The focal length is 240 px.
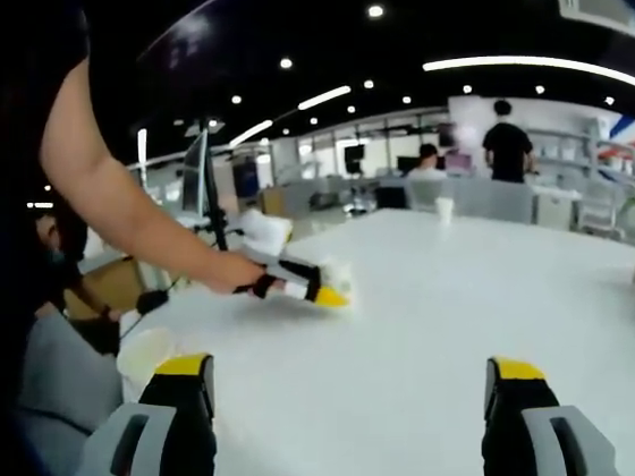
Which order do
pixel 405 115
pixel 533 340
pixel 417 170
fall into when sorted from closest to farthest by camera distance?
pixel 533 340
pixel 417 170
pixel 405 115

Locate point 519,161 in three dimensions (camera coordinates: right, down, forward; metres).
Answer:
(1.802, -0.755, 1.534)

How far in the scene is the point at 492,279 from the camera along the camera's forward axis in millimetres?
378

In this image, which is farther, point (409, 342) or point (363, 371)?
point (409, 342)

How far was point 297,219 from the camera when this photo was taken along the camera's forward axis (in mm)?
5256

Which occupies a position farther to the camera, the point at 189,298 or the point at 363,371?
the point at 189,298

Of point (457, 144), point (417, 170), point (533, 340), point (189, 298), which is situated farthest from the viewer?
point (457, 144)

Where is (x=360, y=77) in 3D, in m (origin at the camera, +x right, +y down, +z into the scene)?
(0.680, -2.997, 3.695)

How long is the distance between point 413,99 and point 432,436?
592.9 centimetres

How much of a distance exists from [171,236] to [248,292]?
14.5 cm

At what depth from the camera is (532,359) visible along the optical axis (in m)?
0.173

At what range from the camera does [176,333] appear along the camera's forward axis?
362 millimetres

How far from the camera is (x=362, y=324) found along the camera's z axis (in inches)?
13.15

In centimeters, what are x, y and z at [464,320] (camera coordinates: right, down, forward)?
(21.3, 12.0, 29.0)

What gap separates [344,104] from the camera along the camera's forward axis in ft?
17.177

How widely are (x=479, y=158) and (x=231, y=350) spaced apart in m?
3.223

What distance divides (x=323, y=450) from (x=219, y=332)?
0.880 ft

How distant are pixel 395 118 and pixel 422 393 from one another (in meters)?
6.066

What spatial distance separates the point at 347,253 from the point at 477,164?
9.096ft

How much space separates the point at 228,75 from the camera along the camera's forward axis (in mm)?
2918

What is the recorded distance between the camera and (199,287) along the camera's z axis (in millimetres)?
554

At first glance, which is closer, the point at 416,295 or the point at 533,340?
the point at 533,340

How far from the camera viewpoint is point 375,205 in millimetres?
4861
